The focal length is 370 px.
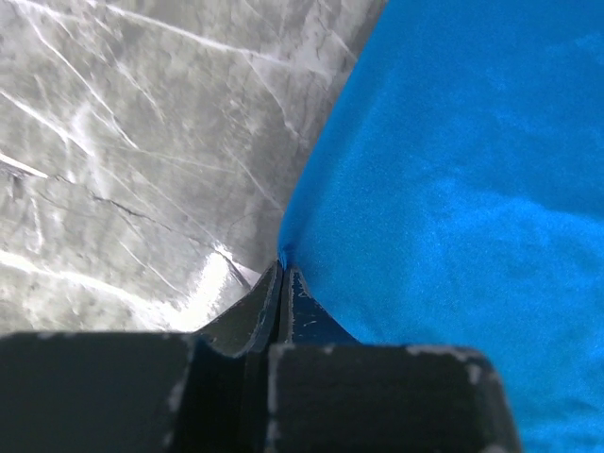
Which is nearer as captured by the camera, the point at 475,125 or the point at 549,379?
the point at 475,125

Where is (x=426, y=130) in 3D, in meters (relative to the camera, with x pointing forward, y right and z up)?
(0.144, 0.049, 0.038)

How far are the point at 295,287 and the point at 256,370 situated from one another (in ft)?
0.225

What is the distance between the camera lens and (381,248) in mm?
155

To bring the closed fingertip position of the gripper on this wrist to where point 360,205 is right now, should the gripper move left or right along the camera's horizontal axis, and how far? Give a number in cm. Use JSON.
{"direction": "right", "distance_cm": 3.0}

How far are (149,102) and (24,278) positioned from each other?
93 mm

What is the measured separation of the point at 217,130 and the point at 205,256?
0.052 meters

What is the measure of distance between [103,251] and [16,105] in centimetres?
6.4

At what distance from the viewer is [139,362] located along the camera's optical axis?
0.106 ft

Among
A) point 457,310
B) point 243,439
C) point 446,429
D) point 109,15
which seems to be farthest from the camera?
point 457,310

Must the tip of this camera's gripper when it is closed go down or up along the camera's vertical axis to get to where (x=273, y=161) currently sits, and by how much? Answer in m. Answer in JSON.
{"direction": "up", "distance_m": 0.044}

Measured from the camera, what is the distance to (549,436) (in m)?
0.176

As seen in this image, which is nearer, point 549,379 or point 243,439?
point 243,439

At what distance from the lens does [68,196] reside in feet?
0.488

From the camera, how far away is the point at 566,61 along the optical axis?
140 millimetres

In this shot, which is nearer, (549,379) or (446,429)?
(446,429)

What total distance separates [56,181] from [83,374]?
0.472 feet

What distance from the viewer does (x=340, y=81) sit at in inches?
5.58

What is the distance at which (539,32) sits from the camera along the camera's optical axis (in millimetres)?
137

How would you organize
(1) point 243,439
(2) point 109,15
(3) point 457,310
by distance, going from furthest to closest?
1. (3) point 457,310
2. (2) point 109,15
3. (1) point 243,439

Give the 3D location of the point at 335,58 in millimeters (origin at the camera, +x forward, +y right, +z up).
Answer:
(140, 13, 65)

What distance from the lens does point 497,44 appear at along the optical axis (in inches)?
5.42

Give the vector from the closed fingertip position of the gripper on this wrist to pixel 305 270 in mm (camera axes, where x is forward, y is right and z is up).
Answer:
(7, 8, 0)

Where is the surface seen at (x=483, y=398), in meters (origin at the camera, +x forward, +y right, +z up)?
(0.030, 0.015, -0.014)

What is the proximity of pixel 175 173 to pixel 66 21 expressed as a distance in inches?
2.60

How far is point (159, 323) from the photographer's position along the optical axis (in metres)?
0.162

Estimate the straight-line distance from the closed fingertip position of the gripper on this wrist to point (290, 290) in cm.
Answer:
3.8
